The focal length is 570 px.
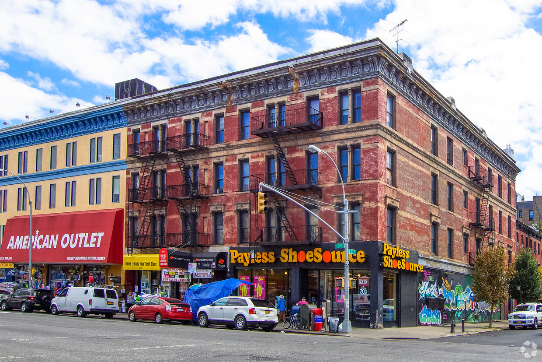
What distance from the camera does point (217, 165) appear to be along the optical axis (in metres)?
39.1

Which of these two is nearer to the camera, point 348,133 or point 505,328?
point 348,133

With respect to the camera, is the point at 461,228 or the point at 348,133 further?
the point at 461,228

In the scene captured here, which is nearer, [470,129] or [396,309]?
[396,309]

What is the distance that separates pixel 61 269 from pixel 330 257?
78.9 ft

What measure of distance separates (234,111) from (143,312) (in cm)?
1460

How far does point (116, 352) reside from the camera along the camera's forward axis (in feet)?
49.8

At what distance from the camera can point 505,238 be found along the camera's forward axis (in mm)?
54469

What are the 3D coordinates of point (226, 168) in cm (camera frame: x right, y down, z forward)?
(-298, -84, 3825)

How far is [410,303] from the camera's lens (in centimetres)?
3506

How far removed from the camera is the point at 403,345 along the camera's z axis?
21.5m

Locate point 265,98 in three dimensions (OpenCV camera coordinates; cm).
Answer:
(-38, -530, 3706)

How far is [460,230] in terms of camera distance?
143 feet

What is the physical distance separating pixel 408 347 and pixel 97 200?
30718 millimetres

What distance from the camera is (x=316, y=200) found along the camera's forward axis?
112 ft

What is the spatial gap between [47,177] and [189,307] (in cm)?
2364

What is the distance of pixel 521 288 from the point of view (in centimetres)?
5294

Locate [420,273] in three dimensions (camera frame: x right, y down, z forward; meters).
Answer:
(9.53, 5.87, 36.56)

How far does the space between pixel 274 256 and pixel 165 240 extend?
917cm

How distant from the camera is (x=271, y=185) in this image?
3584cm

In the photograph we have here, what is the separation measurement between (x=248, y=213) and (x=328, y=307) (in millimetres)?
8097
